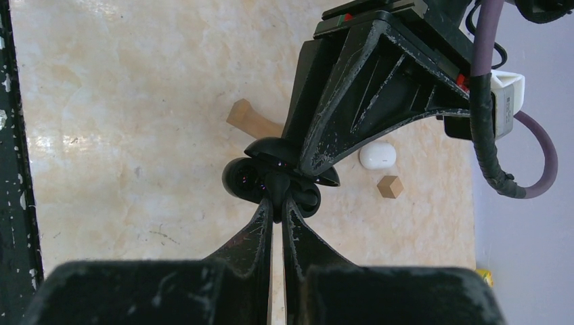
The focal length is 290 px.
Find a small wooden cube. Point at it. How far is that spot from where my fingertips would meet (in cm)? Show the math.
Where the fingertips would meet: at (279, 205), depth ≈ 14.9 cm
Small wooden cube: at (389, 185), depth ≈ 43.8 cm
Ahead = object depth - fingertip depth = 43.8 - 14.9 = 28.9 cm
Right of the fingertips ≈ 15.7 cm
Down from the fingertips ≈ 1.1 cm
Total distance = √(ahead² + right² + down²) = √(28.9² + 15.7² + 1.1²) = 32.9 cm
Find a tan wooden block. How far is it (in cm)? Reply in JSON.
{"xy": [244, 118], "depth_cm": 31.5}
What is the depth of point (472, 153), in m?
0.622
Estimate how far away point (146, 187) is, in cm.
28.1
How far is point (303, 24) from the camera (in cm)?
38.4
